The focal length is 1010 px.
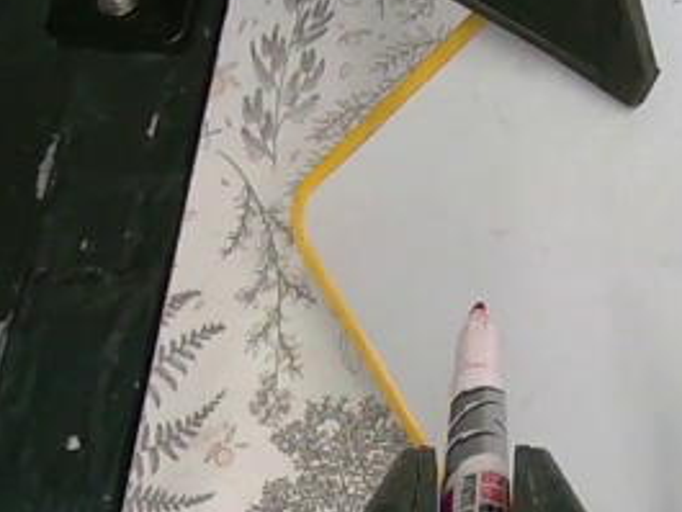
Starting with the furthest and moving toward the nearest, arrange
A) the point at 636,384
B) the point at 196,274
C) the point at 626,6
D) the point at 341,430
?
1. the point at 196,274
2. the point at 341,430
3. the point at 636,384
4. the point at 626,6

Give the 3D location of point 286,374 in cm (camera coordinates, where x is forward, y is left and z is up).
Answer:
(42.9, 2.2, -5.0)

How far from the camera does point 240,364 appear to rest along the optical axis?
0.435 metres

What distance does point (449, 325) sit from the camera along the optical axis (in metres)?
0.334

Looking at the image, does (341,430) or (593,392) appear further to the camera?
(341,430)

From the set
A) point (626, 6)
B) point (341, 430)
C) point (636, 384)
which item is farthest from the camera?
point (341, 430)

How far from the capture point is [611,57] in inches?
10.87

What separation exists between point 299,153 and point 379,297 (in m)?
0.131

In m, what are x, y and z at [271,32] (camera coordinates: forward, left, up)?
(0.493, 0.031, 0.104)

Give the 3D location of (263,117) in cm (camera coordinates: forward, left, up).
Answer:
(47.7, 3.4, 6.2)

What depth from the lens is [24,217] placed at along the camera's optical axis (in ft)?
1.585

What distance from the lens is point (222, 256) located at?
1.493ft

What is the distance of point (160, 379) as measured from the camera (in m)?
0.439

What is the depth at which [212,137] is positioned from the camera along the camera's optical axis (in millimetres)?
478

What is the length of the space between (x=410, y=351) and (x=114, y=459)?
6.05 inches

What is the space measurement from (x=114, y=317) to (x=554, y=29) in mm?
250

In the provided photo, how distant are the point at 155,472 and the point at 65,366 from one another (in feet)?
0.212

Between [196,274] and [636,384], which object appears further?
[196,274]

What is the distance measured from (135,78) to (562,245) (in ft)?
0.880

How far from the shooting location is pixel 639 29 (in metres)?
0.270

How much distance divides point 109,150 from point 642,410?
0.960 feet

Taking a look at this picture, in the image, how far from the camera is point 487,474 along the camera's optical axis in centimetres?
13.8

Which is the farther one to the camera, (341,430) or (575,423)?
(341,430)
